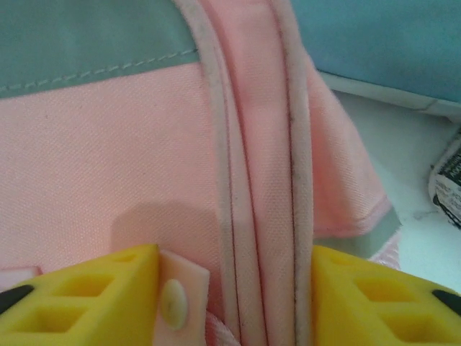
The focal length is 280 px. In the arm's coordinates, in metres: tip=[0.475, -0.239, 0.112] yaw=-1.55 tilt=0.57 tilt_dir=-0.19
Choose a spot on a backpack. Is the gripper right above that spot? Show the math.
Backpack: at (263, 216)
Going straight down, the gripper lands at: (232, 259)
Gap right in the image ≈ 0.006 m
Gap up in the image ≈ 0.017 m
Image right, in the arm's axes = (cos(yaw), sin(yaw)) = (cos(-1.55), sin(-1.55)) = (0.021, -1.000)
Image up, in the arm's axes = (-sin(yaw), cos(yaw)) = (1.000, 0.021)
Move = gap right × image right + gap up × image up = 0.006 × (0.021, -1.000) + 0.017 × (1.000, 0.021) = (0.017, -0.006) m
Target = tip + move = (0.475, -0.239) + (0.017, -0.006) = (0.492, -0.245) m
Distance to move = √(0.017² + (-0.006)²) = 0.018 m
Lined up (within 0.02 m)? 0.018 < 0.02, so yes
